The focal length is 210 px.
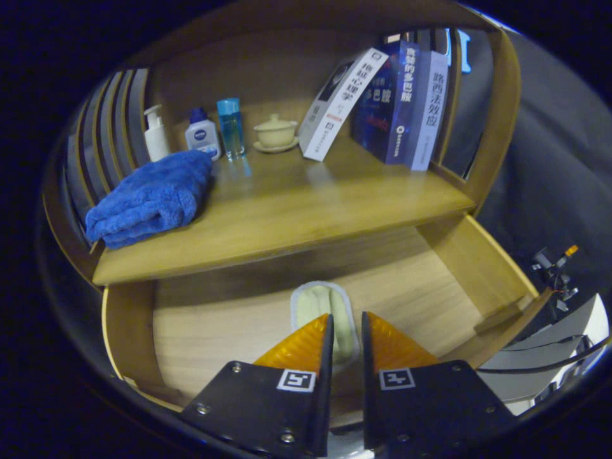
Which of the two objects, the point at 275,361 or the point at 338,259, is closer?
the point at 275,361

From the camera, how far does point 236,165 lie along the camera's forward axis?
346 millimetres

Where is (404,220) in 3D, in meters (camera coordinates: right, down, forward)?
(0.100, -0.011, 0.196)

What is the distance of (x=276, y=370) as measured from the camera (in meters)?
0.069

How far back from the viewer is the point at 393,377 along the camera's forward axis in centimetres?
5.7

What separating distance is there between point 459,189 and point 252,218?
28.0cm

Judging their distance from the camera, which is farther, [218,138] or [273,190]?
[218,138]

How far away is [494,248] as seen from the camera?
0.574 feet

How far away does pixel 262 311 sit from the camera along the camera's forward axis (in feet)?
0.810

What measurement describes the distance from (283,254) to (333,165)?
0.639 feet

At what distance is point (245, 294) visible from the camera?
26.8 centimetres

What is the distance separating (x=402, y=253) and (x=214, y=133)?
1.386 ft

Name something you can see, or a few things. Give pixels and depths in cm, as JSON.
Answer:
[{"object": "open drawer", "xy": [224, 331], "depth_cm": 22.8}]

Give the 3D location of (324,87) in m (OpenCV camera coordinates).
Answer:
(0.016, -0.316, 0.316)

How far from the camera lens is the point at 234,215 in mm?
222

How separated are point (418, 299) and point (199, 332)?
0.306 m

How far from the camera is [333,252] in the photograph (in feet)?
1.015

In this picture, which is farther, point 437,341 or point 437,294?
point 437,294
